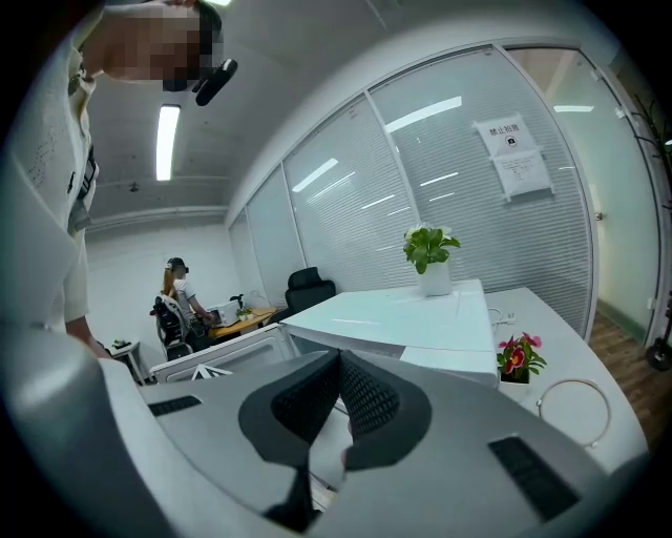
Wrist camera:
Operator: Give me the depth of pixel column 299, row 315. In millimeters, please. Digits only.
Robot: 422
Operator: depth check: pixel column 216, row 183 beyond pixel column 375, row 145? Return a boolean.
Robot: True
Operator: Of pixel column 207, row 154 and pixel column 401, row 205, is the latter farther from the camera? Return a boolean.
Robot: False
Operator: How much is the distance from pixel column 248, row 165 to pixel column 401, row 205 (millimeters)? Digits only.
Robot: 2427
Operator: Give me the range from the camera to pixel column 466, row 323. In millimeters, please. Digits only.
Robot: 169
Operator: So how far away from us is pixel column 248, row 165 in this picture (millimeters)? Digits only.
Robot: 2031
